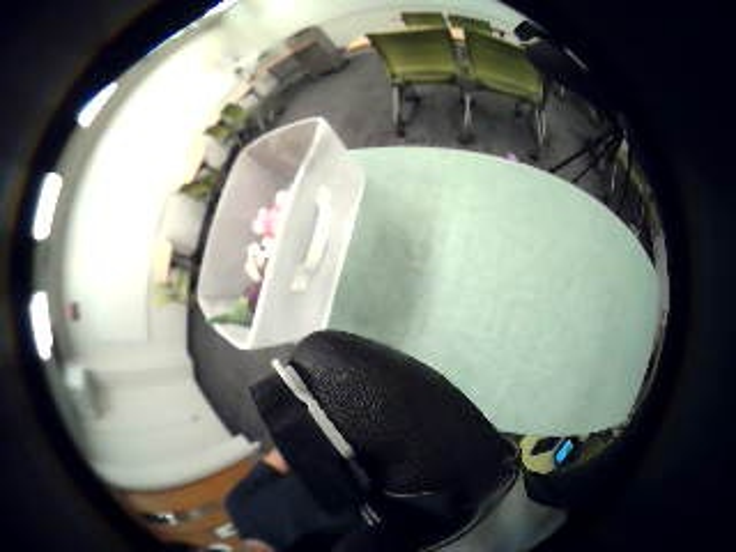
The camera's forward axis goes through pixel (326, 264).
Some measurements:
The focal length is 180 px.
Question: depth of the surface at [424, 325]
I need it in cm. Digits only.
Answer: 24.4

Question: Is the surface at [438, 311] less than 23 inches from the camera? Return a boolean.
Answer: True

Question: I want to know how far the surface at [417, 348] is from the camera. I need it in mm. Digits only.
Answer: 242

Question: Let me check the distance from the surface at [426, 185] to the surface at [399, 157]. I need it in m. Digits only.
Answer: 0.085

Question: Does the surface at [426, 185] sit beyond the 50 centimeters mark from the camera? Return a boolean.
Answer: False

